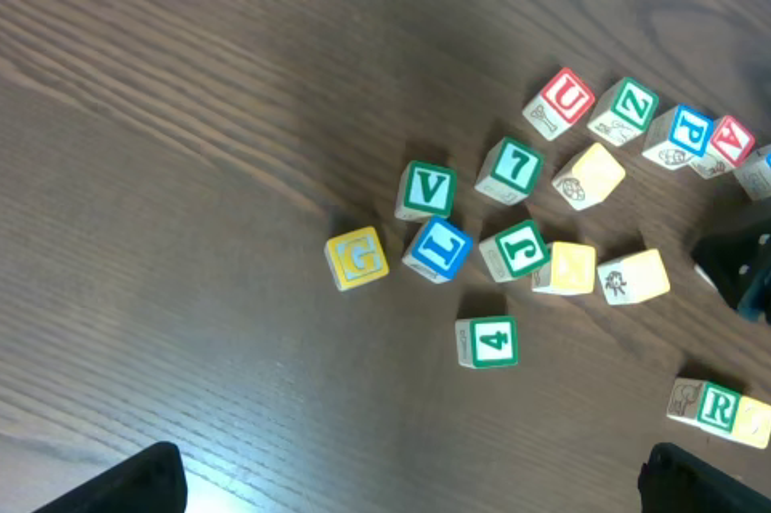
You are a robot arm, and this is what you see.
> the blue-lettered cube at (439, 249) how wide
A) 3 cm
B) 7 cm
A
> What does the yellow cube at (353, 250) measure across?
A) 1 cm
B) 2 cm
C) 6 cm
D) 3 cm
D
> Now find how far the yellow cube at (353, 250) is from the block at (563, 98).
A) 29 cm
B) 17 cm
B
